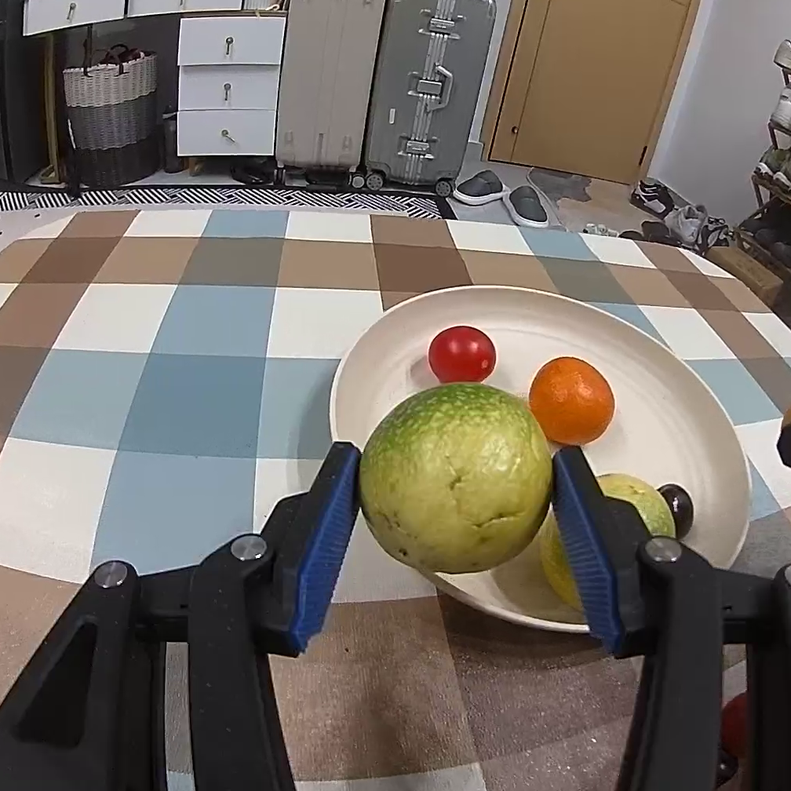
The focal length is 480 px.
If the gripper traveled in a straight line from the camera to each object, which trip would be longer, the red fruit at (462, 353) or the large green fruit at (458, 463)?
The red fruit
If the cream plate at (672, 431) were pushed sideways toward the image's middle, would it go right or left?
Left
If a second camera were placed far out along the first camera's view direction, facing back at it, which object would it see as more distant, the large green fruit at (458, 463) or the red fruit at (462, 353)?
The large green fruit
